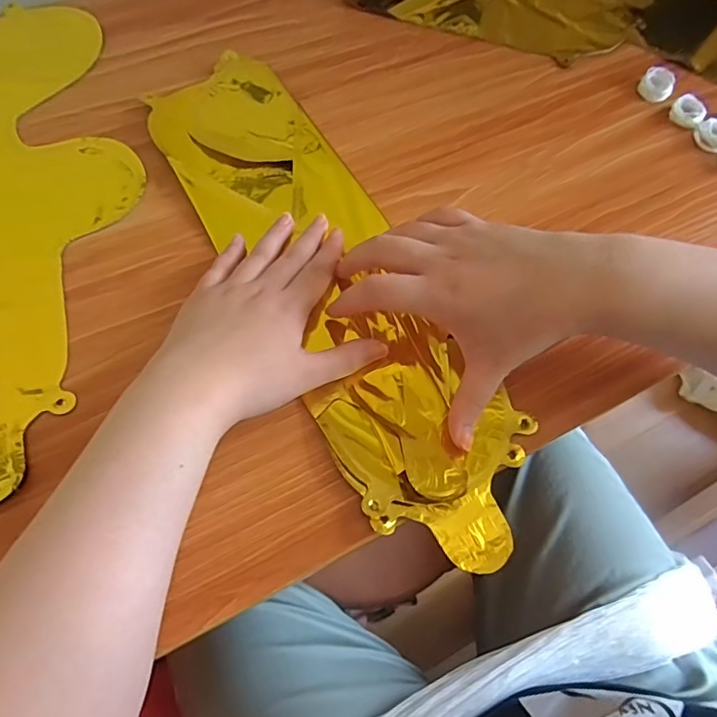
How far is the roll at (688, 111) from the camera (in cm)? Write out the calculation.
Opposite edges: (698, 98), (676, 124)
Physical size ≈ 3.0 cm
Size in pixels = √((698 - 676)² + (124 - 98)²) = 34 px
Focal length ≈ 510 px
Distance = focal length · physical size / size in pixels = 510 · 3.0 / 34 = 45.0 cm
